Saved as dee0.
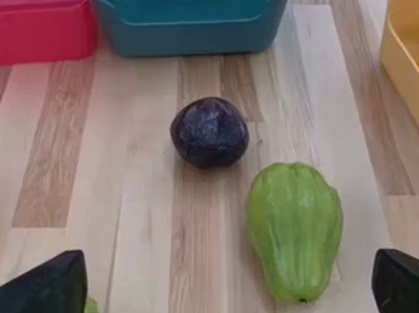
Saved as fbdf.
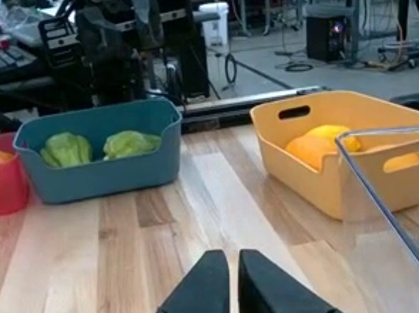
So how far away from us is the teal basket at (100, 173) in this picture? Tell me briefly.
Around 551 mm.
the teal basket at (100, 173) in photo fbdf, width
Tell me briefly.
185 mm
